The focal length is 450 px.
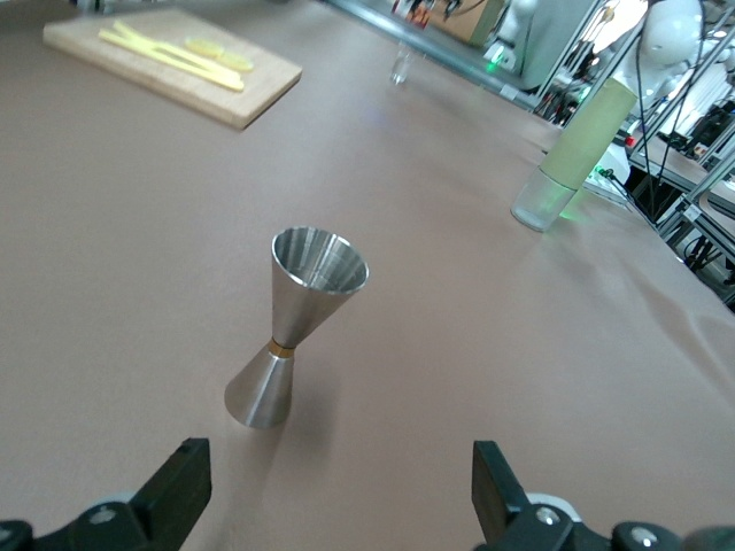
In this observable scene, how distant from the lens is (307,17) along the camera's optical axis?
1.331 m

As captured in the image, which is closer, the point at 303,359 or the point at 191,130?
the point at 303,359

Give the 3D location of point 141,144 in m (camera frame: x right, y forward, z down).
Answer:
(-0.227, 0.436, -0.135)

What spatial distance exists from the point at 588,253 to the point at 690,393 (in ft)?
0.962

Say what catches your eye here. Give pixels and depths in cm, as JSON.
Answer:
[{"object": "green-sleeved bottle", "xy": [572, 154], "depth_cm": 65.6}, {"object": "steel hourglass-shaped jigger", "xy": [295, 326], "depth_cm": 21.7}]

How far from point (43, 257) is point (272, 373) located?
173mm

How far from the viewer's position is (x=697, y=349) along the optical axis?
626mm

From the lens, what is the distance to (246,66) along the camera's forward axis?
2.221ft

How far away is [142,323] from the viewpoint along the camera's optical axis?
28.1 centimetres

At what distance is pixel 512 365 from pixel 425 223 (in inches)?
8.91

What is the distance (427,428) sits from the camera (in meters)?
0.313

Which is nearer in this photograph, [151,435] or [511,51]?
[151,435]

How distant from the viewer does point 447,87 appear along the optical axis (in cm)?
141.5

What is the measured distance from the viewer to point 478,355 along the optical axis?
40.4cm

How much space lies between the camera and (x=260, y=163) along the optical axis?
1.660 feet

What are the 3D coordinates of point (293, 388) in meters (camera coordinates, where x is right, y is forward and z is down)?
(-0.051, 0.292, 0.071)

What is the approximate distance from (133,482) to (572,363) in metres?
0.408
